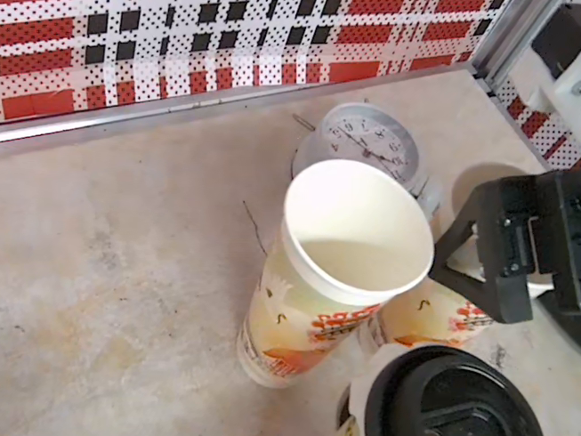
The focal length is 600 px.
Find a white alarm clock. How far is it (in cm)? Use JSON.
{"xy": [358, 132], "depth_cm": 57.0}
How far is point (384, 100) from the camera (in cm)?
66.9
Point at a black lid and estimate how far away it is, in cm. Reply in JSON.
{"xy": [453, 428], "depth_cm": 27.4}
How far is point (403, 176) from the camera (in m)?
0.55
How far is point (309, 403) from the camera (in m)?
0.47
